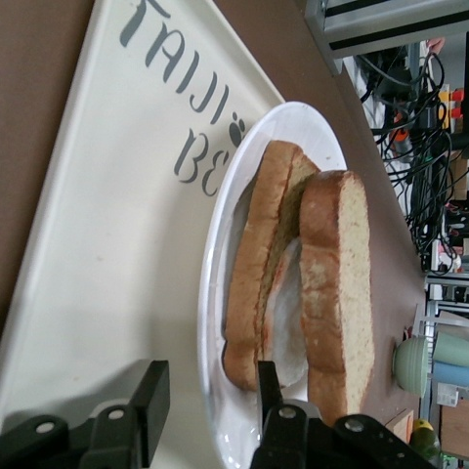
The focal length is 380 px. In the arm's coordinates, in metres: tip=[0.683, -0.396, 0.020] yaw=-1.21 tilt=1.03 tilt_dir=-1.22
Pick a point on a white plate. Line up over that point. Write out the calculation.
White plate: at (296, 122)
Where the gripper would land: (211, 381)
Offset right in the picture ≈ 0.081 m
Offset up in the picture ≈ 0.122 m
Picture right, in the arm's axes = (cos(yaw), sin(yaw)) = (cos(-1.21), sin(-1.21)) = (0.353, -0.936)
Picture up, in the arm's axes = (-sin(yaw), cos(yaw)) = (0.936, 0.353)
Move = offset right × picture right + offset up × picture up = 0.081 × (0.353, -0.936) + 0.122 × (0.936, 0.353) = (0.143, -0.033) m
Target = tip + move = (0.683, -0.396) + (0.143, -0.033) = (0.826, -0.429) m
Distance to move = √(0.143² + (-0.033)²) = 0.147 m
Lined up to begin with (within 0.02 m)? 0.147 ≥ 0.02, so no
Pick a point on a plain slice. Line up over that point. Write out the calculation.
Plain slice: at (285, 170)
Where the gripper would land: (211, 381)
Offset right in the picture ≈ 0.049 m
Offset up in the picture ≈ 0.093 m
Picture right, in the arm's axes = (cos(yaw), sin(yaw)) = (cos(-1.21), sin(-1.21)) = (0.353, -0.936)
Picture up, in the arm's axes = (-sin(yaw), cos(yaw)) = (0.936, 0.353)
Move = offset right × picture right + offset up × picture up = 0.049 × (0.353, -0.936) + 0.093 × (0.936, 0.353) = (0.104, -0.013) m
Target = tip + move = (0.683, -0.396) + (0.104, -0.013) = (0.787, -0.409) m
Distance to move = √(0.104² + (-0.013)²) = 0.105 m
Lined up to begin with (within 0.02 m)? 0.105 ≥ 0.02, so no
